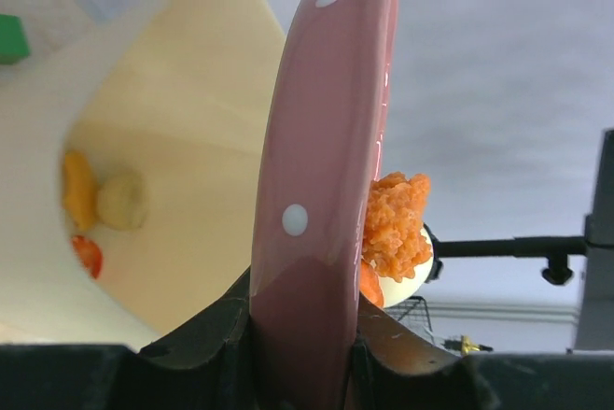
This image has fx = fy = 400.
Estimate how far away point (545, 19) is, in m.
0.39
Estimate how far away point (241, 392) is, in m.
0.08
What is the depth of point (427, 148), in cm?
57.2
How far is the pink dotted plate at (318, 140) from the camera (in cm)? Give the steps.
Real size: about 2.4 cm
Opposite edges: (255, 208), (363, 224)
Size in the image = sqrt((363 - 255)^2 + (224 - 208)^2) = 109 px
Distance = focal length * real size / size in the image = 400 * 2.4 / 109 = 8.8 cm
